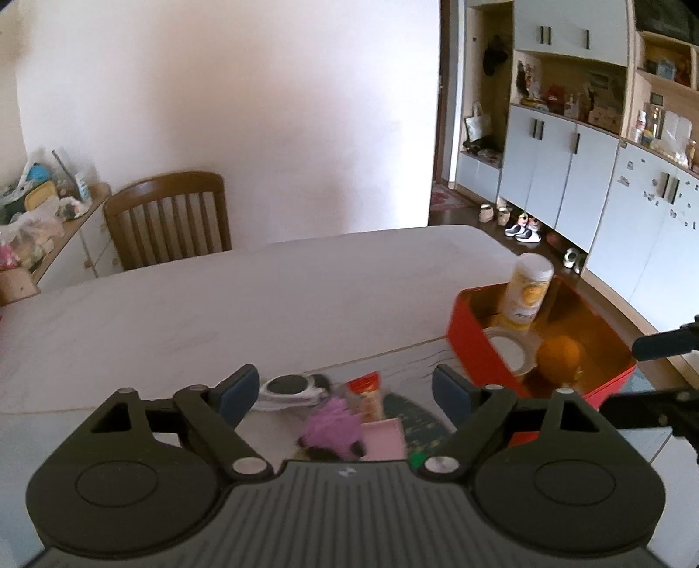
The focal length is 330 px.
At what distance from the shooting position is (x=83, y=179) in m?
0.775

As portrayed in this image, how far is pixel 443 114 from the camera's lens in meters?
2.712

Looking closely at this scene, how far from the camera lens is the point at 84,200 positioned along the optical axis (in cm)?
77.5

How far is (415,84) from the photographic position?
1.062 m

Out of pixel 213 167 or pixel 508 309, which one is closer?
pixel 508 309

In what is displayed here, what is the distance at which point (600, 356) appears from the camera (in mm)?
325

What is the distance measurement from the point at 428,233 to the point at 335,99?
73.1 cm

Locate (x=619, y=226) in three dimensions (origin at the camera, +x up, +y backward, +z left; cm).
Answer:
(39.0, -142.1, -163.5)

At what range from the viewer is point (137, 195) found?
0.915 m

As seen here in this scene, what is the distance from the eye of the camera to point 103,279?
0.504 metres

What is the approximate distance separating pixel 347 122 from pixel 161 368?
105.4 cm

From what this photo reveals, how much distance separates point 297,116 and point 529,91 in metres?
2.064

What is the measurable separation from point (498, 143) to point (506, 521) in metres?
3.229

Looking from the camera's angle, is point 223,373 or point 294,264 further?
point 294,264

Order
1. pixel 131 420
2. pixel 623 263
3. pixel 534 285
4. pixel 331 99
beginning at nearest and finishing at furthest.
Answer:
pixel 131 420 < pixel 534 285 < pixel 331 99 < pixel 623 263

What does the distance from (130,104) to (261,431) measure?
1111mm

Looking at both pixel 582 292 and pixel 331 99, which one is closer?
pixel 331 99

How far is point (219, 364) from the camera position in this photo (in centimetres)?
36.1

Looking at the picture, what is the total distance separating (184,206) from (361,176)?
2.225 ft

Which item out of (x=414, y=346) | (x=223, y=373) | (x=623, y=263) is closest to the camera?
(x=223, y=373)

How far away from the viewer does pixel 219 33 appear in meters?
0.754

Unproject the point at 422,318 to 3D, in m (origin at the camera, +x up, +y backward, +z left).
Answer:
(-0.035, -0.426, -0.101)

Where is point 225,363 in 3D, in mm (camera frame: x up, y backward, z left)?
(-84, -363, 142)
